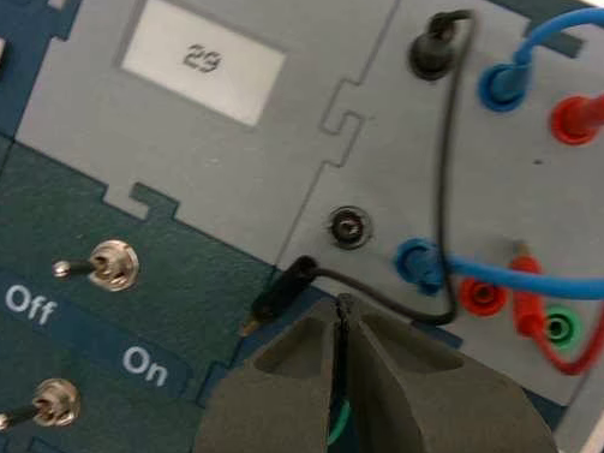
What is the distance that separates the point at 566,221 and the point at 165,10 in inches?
5.52

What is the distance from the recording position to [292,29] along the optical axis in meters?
0.157

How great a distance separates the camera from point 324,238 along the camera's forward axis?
6.32 inches

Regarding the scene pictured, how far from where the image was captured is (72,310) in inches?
6.88

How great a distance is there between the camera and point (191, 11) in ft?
0.529

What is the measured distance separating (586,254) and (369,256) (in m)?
0.064

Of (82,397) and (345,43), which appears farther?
(82,397)

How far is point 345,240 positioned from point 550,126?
0.227ft

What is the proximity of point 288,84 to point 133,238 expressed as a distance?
0.071 m

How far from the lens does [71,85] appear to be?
168 millimetres

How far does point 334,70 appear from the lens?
156 millimetres

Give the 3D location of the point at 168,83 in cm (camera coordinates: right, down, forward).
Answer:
(-4.3, -4.6, 16.4)

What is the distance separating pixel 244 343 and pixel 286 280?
4.0cm

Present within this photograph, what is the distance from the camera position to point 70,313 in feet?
0.574

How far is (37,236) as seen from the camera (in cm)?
17.4

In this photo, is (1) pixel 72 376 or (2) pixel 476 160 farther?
(1) pixel 72 376

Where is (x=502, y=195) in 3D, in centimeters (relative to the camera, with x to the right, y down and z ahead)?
(6.0, -0.9, 15.2)

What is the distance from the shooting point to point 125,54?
0.165 m

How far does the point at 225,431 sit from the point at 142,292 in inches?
4.23

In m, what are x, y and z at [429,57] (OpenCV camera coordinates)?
(0.037, -0.049, 0.145)
